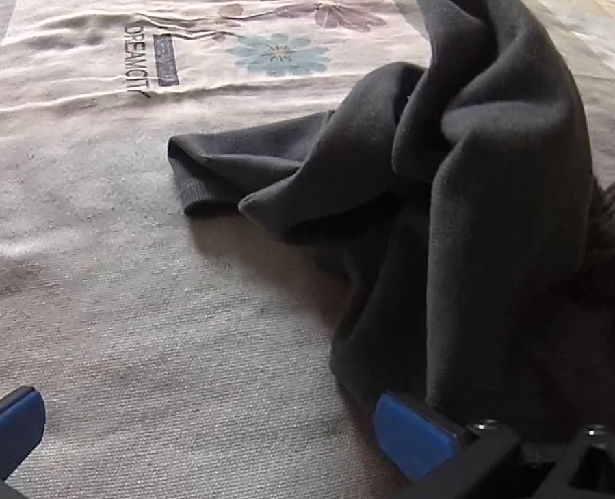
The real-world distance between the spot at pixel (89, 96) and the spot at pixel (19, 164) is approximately 7.0 cm.
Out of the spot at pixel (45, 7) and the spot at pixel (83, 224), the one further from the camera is the spot at pixel (45, 7).
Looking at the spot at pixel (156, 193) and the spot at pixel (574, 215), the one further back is the spot at pixel (156, 193).
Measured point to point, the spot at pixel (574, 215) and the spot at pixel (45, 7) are 42.5 cm apart.
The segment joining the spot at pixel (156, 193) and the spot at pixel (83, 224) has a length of 4.0 cm.
